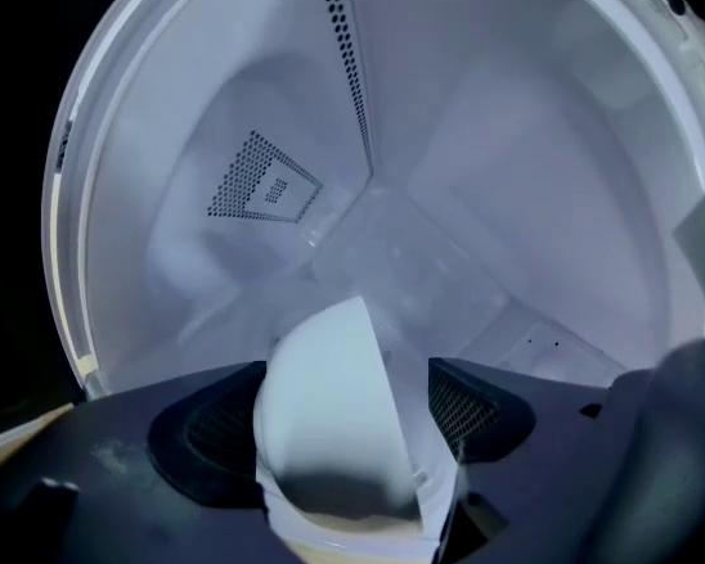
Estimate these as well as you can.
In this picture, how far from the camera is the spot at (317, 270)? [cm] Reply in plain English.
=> The spot at (317, 270) lies at roughly 27 centimeters from the camera.
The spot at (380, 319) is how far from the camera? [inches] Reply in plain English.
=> In this image, the depth of the spot at (380, 319) is roughly 10 inches.
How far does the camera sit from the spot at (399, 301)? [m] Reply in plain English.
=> The spot at (399, 301) lies at roughly 0.27 meters from the camera.
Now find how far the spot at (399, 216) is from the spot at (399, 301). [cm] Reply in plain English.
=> Measured point to point, the spot at (399, 301) and the spot at (399, 216) are 12 centimeters apart.
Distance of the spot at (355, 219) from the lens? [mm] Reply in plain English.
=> The range from the camera to the spot at (355, 219) is 259 millimeters.
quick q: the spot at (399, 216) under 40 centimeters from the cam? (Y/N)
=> Y
